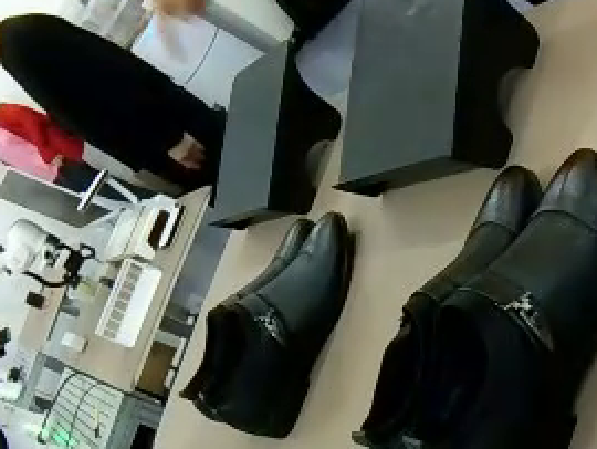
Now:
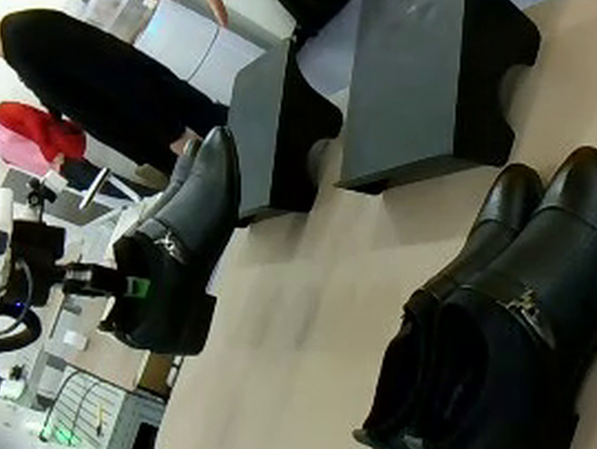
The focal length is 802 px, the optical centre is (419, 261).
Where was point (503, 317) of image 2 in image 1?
[501, 319]
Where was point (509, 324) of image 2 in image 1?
[508, 325]
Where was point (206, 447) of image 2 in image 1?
out of view
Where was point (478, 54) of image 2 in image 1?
[477, 56]
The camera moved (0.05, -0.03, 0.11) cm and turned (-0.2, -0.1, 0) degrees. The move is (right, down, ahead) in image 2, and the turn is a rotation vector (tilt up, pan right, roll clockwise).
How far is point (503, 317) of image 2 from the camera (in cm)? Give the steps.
Match in image 1: (501, 319)
Lens distortion: small
Without the rotation = (501, 319) rotated by (0.2, 0.1, 0) degrees = (502, 316)
Parallax in x = 502 - 503 = -1 px, too small to triangulate
Depth ≈ 51.3 cm
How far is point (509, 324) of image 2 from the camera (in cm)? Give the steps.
Match in image 1: (508, 325)
Lens distortion: small
Without the rotation = (508, 325) rotated by (0.2, 0.1, 0) degrees = (509, 322)
Parallax in y = 322 - 324 = -2 px, too small to triangulate
Depth ≈ 51.1 cm
